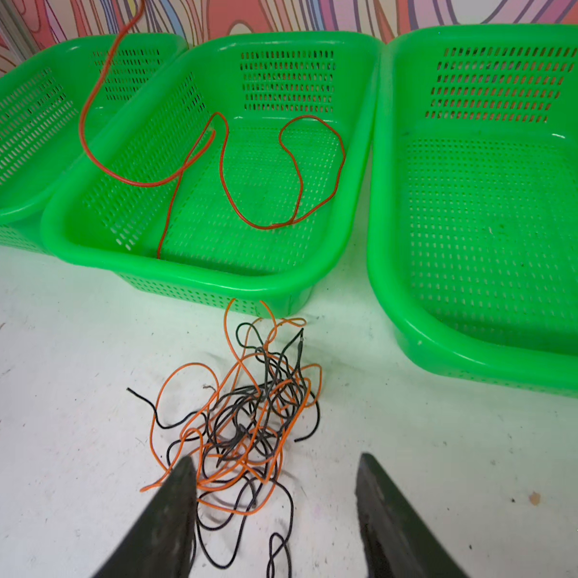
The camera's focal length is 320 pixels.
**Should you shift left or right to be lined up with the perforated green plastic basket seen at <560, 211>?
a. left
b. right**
b

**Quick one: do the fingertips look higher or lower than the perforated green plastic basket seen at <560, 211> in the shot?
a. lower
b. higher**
a

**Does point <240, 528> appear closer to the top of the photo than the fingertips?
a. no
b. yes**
a

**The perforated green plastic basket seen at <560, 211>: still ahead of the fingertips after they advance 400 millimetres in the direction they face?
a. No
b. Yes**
a

